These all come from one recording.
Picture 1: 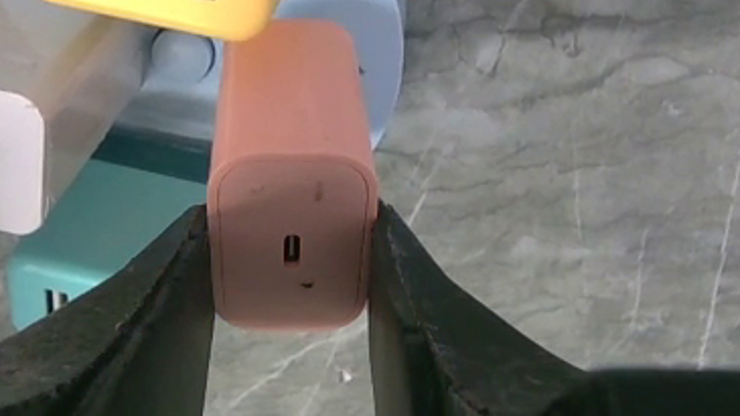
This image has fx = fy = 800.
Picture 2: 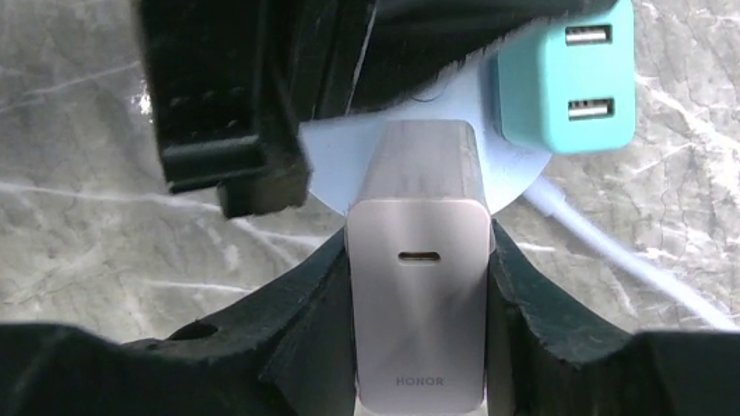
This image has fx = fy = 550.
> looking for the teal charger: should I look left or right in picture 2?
right
